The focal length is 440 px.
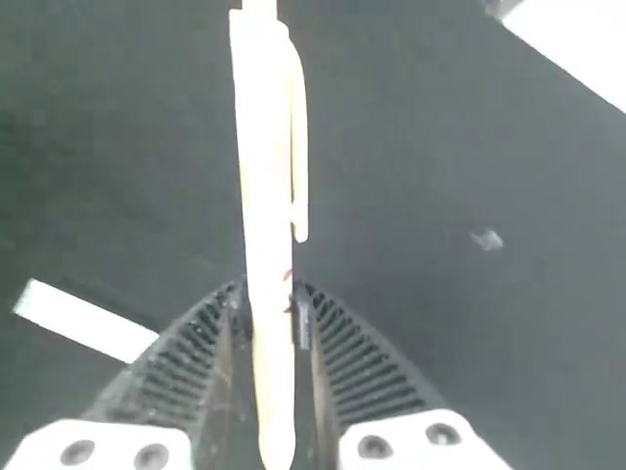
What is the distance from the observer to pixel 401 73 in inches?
12.15

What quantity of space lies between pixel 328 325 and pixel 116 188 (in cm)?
17.0

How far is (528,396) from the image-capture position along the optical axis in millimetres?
298

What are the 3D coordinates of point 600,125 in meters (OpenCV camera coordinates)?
(0.241, -0.086, 0.366)

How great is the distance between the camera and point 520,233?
0.320 m

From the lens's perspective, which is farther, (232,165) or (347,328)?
(232,165)

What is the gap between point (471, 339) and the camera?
291 mm

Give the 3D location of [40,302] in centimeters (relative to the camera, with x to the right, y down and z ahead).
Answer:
(-13.0, 3.5, 21.8)

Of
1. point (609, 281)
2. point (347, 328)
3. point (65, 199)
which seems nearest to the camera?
point (347, 328)

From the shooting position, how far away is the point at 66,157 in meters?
0.233

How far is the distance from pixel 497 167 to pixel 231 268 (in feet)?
0.676

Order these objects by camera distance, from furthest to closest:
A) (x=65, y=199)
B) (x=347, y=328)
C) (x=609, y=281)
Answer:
(x=609, y=281) → (x=65, y=199) → (x=347, y=328)

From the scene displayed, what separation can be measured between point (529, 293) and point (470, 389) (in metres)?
0.082

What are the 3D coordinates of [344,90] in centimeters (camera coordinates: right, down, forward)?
(2.5, -9.2, 29.1)

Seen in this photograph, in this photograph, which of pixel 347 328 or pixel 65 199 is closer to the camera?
pixel 347 328

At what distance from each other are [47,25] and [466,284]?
294mm

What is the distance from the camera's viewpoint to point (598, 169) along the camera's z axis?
1.170 ft

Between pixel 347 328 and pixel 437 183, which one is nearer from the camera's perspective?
pixel 347 328

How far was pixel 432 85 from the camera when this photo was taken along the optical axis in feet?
1.035

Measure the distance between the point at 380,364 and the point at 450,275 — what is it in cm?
21.0

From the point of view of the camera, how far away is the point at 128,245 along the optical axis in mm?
234

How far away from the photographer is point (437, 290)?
28.9 centimetres

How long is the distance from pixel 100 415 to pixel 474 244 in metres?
0.271
